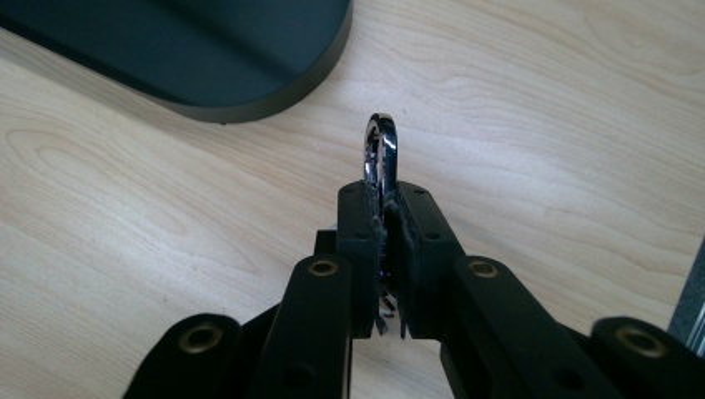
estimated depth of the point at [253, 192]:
21.5 centimeters.
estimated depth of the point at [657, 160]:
21.8 centimeters.
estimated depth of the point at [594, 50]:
22.4 centimeters.
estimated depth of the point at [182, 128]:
21.8 centimeters.
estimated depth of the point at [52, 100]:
21.9 centimeters.
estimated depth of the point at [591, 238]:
21.4 centimeters.
